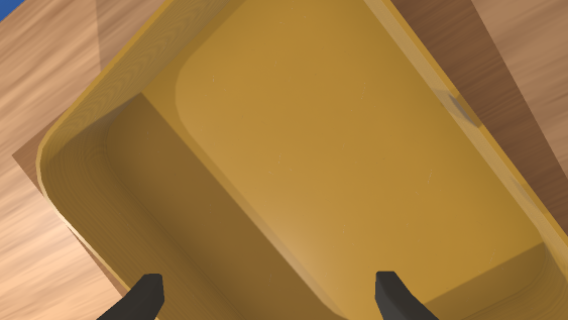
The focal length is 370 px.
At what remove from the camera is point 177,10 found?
207mm

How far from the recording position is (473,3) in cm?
23.2

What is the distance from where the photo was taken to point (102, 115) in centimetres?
26.9

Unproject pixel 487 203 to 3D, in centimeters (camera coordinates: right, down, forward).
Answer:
(14.5, 3.1, 26.3)

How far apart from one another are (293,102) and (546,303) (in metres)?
0.22

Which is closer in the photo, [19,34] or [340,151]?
[340,151]

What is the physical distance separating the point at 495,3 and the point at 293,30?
12.9 cm

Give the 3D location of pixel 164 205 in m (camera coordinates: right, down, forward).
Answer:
(-0.102, 0.039, 0.312)

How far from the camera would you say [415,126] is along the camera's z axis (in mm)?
257

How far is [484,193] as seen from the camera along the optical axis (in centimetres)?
26.1

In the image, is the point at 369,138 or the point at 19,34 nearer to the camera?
the point at 369,138

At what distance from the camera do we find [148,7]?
0.27 metres

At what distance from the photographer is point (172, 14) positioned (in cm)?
20.7

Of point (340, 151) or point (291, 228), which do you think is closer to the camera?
point (340, 151)

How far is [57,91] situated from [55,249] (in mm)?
155

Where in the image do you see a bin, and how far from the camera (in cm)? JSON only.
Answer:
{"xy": [305, 175], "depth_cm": 28.1}

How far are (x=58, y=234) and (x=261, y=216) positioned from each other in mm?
204

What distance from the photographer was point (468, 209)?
266 mm
